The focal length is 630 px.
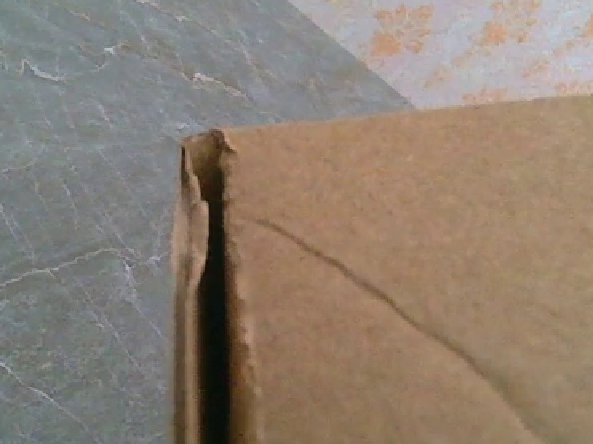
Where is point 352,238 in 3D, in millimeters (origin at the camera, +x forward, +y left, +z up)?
(68, -6, -2)

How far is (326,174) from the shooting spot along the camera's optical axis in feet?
0.243

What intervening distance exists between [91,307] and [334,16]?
364mm

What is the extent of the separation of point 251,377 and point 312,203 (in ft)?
0.073

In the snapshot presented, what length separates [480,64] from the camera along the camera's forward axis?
55.6 cm

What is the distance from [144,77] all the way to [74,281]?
0.109 m

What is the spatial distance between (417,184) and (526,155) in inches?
0.55

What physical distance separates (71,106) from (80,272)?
0.062 meters

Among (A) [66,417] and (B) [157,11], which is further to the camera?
(B) [157,11]

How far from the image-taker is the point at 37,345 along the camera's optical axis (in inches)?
5.49

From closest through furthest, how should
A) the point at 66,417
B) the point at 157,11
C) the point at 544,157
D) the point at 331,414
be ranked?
the point at 331,414 < the point at 544,157 < the point at 66,417 < the point at 157,11

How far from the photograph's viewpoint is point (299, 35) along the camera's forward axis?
422mm

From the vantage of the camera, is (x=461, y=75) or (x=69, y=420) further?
(x=461, y=75)

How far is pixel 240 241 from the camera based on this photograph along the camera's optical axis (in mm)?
68

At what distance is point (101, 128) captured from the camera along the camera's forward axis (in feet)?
0.661

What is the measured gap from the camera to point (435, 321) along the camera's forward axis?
2.44 inches

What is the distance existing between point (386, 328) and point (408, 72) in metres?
0.504

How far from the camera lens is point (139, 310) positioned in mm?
172

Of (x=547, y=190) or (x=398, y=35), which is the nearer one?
(x=547, y=190)

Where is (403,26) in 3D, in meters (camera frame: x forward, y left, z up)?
(0.496, -0.080, 0.149)

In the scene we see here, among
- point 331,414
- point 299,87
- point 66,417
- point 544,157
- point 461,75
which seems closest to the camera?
point 331,414

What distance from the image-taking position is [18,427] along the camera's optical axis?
0.125 m

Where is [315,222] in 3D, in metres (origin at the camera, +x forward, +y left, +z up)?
(0.069, -0.002, 0.000)
